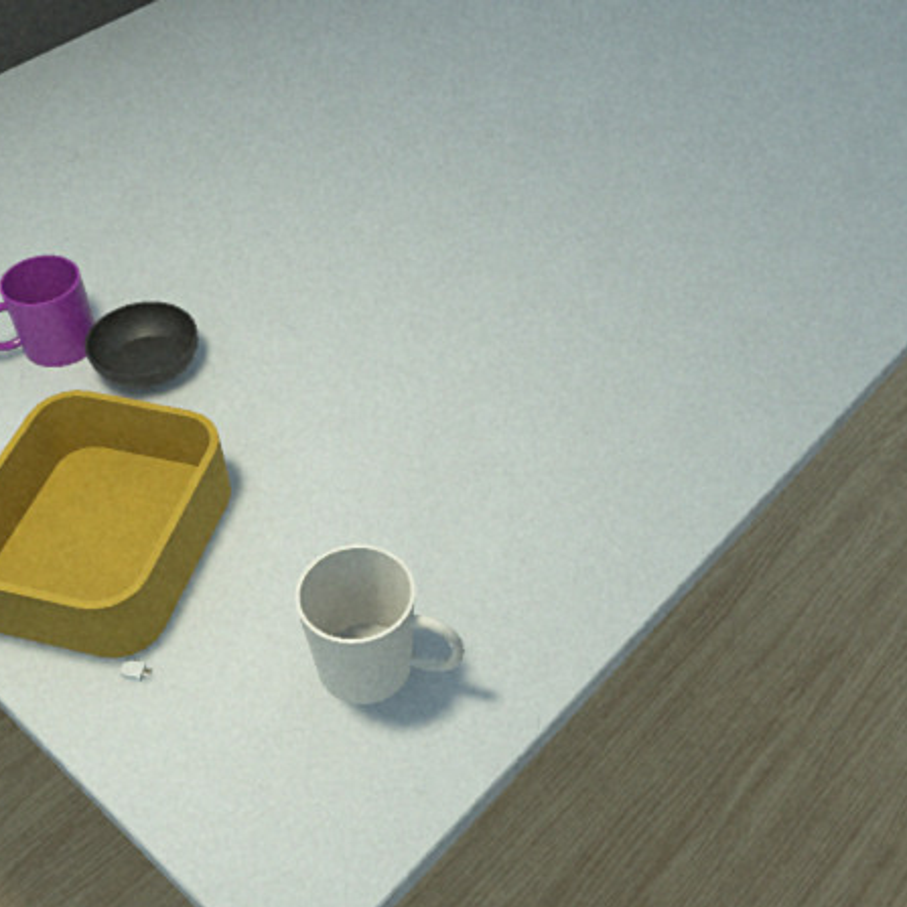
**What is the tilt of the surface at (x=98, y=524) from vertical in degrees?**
90

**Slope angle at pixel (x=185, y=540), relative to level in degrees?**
90

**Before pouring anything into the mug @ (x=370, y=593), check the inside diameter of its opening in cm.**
9

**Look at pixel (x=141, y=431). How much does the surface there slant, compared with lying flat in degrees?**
90

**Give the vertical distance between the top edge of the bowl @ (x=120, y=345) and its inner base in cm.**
3

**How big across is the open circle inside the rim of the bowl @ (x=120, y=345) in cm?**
11

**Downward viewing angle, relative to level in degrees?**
48

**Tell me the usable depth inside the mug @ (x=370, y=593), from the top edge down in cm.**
10

